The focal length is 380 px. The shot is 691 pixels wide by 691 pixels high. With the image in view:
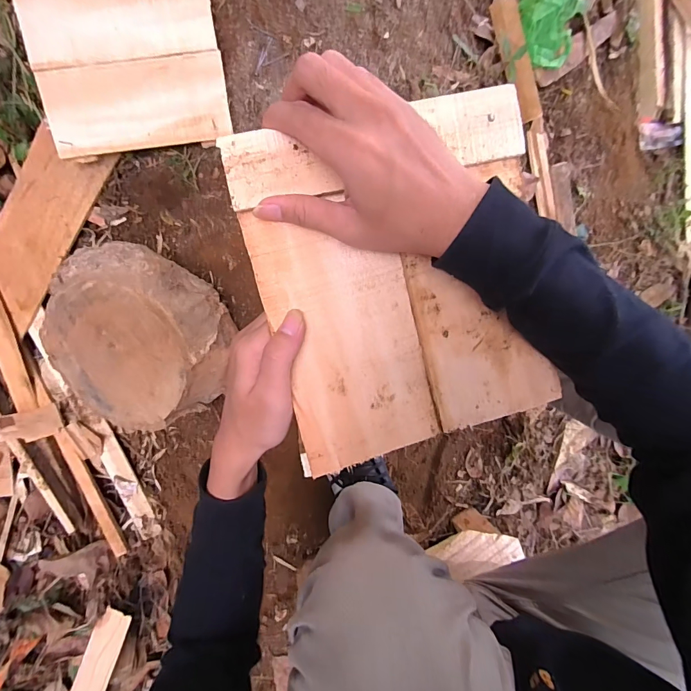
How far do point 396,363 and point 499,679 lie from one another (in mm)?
190

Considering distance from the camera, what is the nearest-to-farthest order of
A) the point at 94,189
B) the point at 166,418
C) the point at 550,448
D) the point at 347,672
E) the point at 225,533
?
the point at 347,672 < the point at 225,533 < the point at 166,418 < the point at 94,189 < the point at 550,448

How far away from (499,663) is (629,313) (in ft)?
0.710

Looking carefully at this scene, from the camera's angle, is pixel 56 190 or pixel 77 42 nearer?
pixel 77 42

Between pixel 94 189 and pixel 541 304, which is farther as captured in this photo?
pixel 94 189

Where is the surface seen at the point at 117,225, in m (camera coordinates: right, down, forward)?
(-0.359, -0.189, 0.595)

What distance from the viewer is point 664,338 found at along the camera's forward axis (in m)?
0.237

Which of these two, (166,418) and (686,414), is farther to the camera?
(166,418)

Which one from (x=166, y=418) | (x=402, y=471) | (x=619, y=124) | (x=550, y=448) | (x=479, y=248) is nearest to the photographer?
(x=479, y=248)

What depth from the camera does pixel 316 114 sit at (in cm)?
21.7

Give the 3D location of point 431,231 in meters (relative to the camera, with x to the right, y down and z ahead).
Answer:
(0.052, -0.070, 0.231)

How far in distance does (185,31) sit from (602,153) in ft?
2.931

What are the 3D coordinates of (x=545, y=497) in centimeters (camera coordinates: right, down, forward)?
(42.9, 32.6, 81.2)

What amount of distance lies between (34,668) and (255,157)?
1.090 meters

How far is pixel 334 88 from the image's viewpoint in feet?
0.683

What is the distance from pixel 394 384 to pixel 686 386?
185 millimetres

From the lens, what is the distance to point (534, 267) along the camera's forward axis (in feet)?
0.738

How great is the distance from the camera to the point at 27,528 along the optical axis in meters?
0.761

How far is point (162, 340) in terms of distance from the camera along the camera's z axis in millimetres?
443

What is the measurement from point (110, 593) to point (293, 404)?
79.5 centimetres

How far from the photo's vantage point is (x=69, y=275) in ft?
1.444

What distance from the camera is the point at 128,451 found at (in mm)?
722

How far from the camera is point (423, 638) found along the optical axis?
7.53 inches
